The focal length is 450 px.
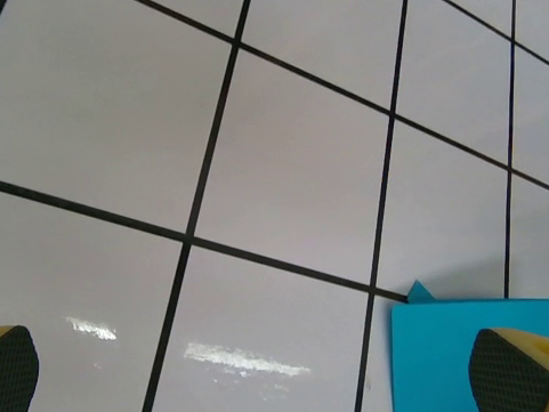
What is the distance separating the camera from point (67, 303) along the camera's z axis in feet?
0.545

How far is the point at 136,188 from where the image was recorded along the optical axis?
18.5 centimetres

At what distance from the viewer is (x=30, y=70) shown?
172 mm

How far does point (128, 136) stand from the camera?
0.187 meters

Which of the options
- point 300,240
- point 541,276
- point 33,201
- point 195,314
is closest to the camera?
point 33,201

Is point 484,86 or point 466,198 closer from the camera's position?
point 466,198

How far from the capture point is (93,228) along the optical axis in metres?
0.174

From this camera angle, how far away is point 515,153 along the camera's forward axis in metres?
0.308

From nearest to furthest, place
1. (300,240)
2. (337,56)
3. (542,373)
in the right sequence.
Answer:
(542,373)
(300,240)
(337,56)

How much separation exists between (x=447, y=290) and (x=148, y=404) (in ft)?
0.557

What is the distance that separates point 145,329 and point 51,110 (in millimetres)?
95

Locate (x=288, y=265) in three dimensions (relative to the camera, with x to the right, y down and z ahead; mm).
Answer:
(6, 28, 213)

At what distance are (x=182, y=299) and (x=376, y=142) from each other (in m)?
0.136

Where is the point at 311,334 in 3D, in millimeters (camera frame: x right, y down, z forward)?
(17, 59, 213)

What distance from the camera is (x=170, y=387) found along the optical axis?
0.180 m

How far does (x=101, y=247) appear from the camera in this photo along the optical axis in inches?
6.88

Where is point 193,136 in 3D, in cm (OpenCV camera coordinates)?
(-3.7, -3.1, 20.0)

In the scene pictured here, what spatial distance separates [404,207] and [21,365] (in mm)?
207

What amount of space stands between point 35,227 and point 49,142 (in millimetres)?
34

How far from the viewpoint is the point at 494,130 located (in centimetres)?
30.1

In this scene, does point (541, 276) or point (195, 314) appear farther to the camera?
point (541, 276)

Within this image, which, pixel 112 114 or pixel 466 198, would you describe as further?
pixel 466 198

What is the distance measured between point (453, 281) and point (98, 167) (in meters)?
0.199
